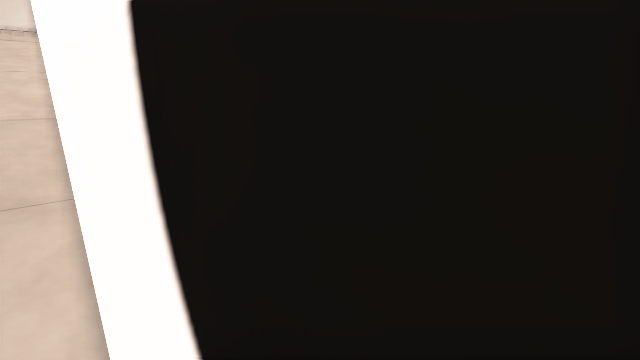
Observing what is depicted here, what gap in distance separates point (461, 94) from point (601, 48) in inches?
1.11

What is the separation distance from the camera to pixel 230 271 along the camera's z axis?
0.24 metres

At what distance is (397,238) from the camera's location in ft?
0.36

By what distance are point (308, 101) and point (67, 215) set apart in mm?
1064

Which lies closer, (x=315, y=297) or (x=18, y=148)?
(x=315, y=297)

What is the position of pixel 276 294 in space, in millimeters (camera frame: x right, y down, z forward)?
(-26, 68, 188)

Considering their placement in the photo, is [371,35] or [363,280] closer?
[371,35]

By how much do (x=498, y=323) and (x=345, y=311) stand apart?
67 mm

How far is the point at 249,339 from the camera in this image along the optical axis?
23.6 centimetres

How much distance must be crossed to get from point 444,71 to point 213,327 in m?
0.31

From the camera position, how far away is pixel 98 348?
0.64m

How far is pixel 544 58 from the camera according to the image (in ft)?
0.23

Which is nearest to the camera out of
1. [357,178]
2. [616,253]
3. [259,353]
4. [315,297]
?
[616,253]

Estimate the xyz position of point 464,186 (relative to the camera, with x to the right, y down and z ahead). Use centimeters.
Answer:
(4.0, 0.2, 8.7)

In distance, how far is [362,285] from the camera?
0.13 metres

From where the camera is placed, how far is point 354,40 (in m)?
0.11

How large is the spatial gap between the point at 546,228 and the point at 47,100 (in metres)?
1.92

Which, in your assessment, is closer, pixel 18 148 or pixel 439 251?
pixel 439 251

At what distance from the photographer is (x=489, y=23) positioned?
2.98 inches

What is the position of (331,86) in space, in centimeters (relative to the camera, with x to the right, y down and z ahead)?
(0.4, -3.6, 12.2)

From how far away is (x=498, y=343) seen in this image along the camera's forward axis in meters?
0.09

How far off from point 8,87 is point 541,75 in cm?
207.9

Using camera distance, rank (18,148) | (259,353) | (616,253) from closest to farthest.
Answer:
(616,253)
(259,353)
(18,148)
